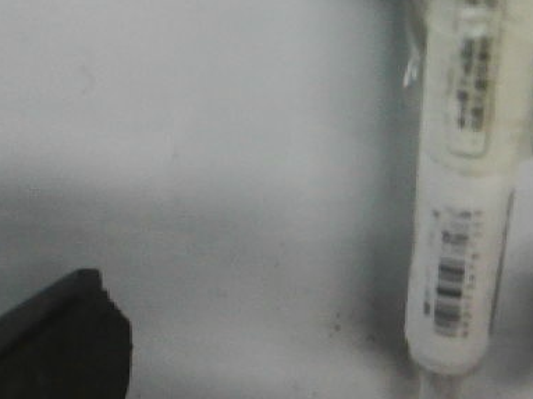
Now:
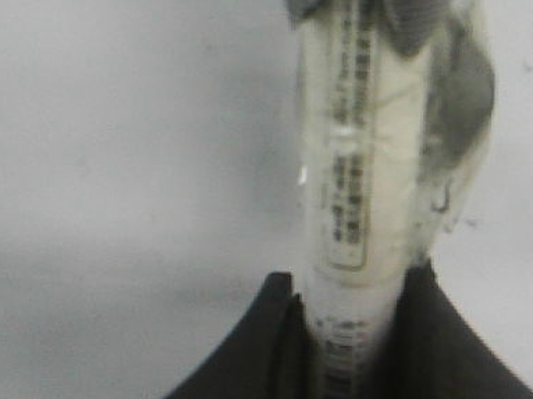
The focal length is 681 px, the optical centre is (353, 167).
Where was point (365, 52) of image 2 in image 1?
moved
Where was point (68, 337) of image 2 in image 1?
hidden
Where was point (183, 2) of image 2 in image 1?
out of view
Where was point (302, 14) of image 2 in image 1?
moved
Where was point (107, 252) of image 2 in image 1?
[103, 198]
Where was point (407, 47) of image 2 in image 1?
moved
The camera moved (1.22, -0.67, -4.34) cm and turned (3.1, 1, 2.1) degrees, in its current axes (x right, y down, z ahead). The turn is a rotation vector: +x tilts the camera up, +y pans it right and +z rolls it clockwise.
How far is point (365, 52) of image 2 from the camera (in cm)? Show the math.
Same point in image 1: it moved, so can't triangulate
Depth: about 8.0 cm
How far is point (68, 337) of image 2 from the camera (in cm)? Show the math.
Same point in image 1: hidden, so can't triangulate
Depth: about 19.3 cm
